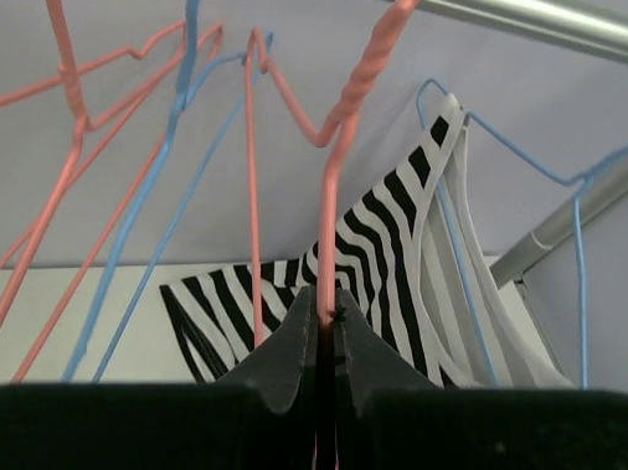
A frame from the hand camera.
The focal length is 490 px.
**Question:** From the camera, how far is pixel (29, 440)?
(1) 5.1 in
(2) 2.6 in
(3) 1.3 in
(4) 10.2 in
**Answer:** (3) 1.3 in

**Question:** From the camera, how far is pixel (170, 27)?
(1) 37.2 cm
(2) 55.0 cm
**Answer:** (1) 37.2 cm

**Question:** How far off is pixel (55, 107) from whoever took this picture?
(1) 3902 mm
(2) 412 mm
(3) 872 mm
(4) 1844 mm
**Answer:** (2) 412 mm

